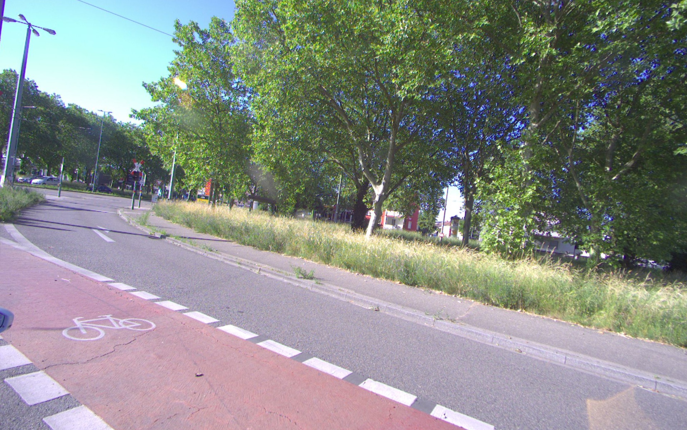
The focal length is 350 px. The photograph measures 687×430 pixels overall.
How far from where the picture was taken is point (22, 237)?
9390 mm

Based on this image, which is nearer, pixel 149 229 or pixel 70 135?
pixel 149 229

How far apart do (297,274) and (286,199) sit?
84.6 ft

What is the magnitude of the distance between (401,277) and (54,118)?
261ft

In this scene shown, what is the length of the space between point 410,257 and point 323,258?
9.37 ft

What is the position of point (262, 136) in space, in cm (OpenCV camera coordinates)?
(-432, -440, 1842)

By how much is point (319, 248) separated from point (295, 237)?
1.53 meters

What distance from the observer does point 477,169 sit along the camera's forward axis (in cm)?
3274

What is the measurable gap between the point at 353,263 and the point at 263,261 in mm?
2687

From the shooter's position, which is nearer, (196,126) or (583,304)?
(583,304)

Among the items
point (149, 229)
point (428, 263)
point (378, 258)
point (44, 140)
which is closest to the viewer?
point (428, 263)

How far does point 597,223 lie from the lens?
620 inches

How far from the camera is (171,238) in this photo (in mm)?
13665

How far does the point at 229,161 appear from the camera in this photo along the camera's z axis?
26.1m

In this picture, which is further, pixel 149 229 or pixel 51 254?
pixel 149 229

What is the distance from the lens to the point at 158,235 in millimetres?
14588

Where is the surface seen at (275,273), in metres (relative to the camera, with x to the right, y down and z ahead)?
(-1.77, 1.21, 9.03)

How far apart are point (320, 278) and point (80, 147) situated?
82.5 meters

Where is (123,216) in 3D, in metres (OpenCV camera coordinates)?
(-13.56, -0.47, 21.60)

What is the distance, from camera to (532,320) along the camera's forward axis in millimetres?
6997

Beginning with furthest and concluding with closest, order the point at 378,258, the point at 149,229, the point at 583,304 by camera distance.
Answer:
the point at 149,229
the point at 378,258
the point at 583,304

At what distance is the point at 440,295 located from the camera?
8.47 metres

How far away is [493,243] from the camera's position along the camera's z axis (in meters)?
13.3
